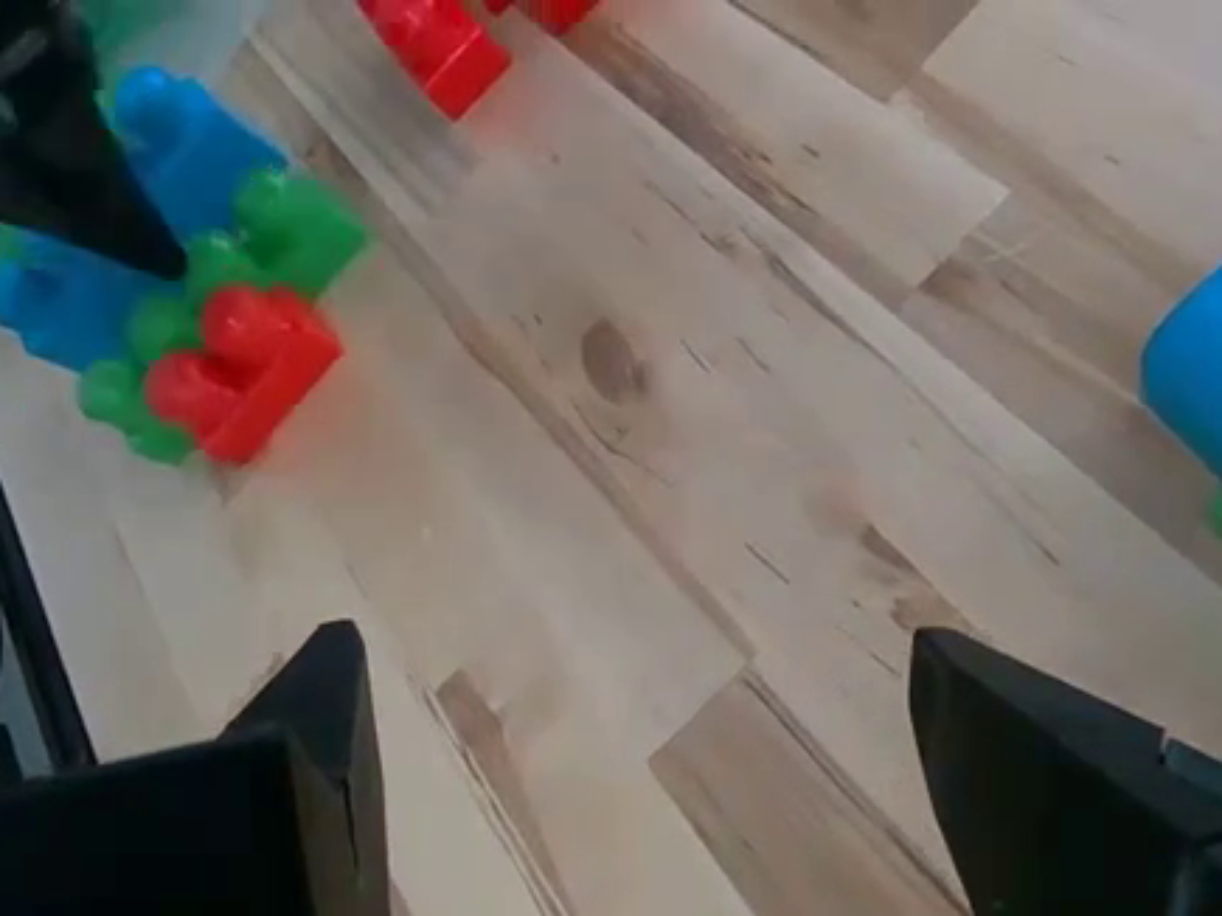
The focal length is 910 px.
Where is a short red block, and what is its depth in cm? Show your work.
Pixel: (220, 391)
Edges: (187, 430), (300, 297)
Span in the image = √((300 - 187)² + (430 - 297)²) = 175 px
Actual span ≈ 6.2 cm
Distance from the camera = focal length × actual span / span in the image = 910 × 6.2 / 175 = 32.2 cm
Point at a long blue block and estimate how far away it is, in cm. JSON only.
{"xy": [66, 293], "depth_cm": 36.1}
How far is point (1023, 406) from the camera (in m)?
0.23
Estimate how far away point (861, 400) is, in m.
0.24
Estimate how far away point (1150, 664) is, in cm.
20.0
